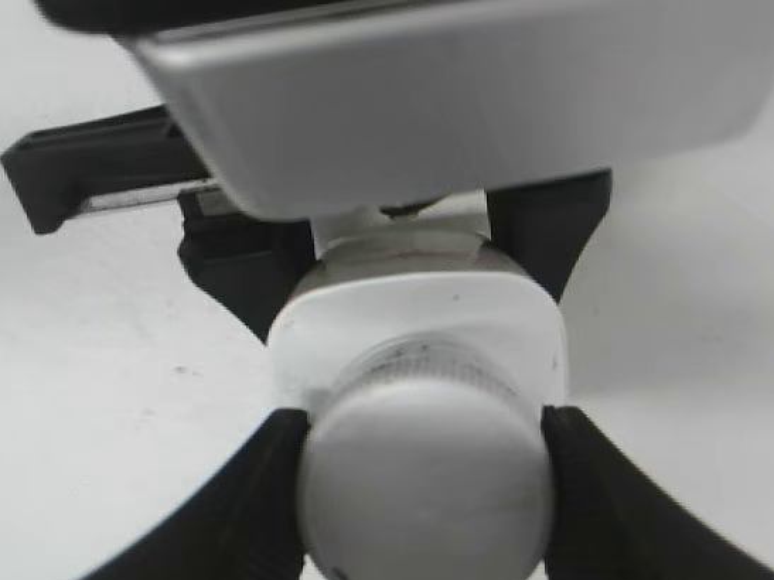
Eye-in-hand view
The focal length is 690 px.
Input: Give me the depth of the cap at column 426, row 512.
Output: roughly 9.9 centimetres
